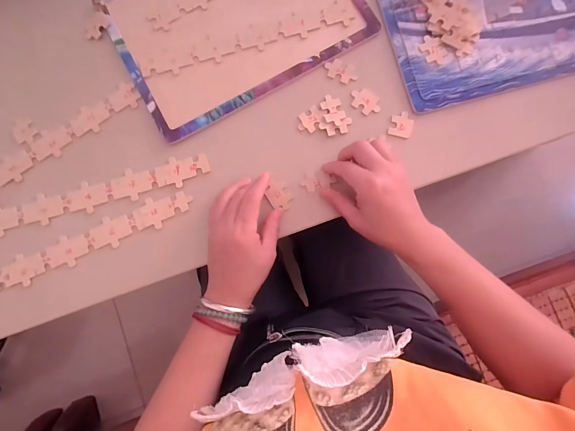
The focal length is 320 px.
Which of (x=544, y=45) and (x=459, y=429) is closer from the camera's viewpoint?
(x=459, y=429)

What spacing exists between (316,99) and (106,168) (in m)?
0.27

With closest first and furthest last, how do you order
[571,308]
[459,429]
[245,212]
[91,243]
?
[459,429] < [245,212] < [91,243] < [571,308]

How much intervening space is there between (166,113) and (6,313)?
0.980 ft

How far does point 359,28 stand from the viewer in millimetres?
389

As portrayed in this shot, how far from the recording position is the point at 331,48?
0.39 metres

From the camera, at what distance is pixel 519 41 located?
380mm

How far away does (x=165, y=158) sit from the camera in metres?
0.38

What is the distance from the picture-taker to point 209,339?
31.8 cm

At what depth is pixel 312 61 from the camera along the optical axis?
0.39m

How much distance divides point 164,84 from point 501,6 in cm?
41.8

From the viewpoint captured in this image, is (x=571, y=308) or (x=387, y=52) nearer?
(x=387, y=52)

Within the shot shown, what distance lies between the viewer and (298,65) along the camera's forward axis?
38.6 centimetres

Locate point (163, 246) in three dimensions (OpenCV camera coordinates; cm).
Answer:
(-14.7, 3.7, 37.7)

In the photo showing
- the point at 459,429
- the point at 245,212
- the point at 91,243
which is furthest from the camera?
the point at 91,243

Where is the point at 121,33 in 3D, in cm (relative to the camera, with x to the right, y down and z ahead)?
(-20.8, -22.7, 39.9)

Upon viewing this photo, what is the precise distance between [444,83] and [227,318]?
1.188 feet

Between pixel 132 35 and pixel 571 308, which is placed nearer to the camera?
pixel 132 35

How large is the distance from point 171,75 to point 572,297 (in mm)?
694

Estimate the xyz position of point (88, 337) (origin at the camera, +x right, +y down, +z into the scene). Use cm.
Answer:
(-71.6, 43.8, 115.0)

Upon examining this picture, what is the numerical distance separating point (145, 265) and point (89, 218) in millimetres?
84

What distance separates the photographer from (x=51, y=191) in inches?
15.20

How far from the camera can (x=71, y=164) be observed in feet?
1.27
